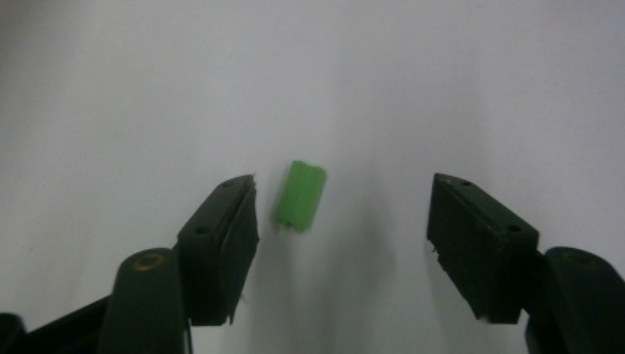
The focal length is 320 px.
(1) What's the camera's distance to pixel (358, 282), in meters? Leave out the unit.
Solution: 0.118
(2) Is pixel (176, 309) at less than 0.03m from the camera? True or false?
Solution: false
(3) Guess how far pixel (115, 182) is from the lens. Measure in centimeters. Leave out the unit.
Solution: 12.6
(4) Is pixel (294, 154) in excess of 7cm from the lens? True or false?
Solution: true
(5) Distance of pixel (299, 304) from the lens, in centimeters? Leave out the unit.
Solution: 11.5
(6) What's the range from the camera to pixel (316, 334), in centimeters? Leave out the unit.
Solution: 11.2
